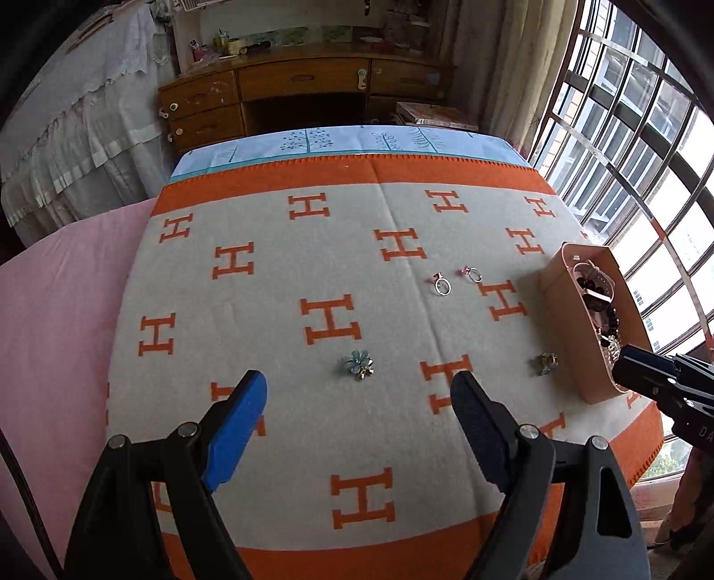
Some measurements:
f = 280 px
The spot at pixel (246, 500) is 0 cm above the table.
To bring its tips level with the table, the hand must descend 8 cm.
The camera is 21 cm above the table.
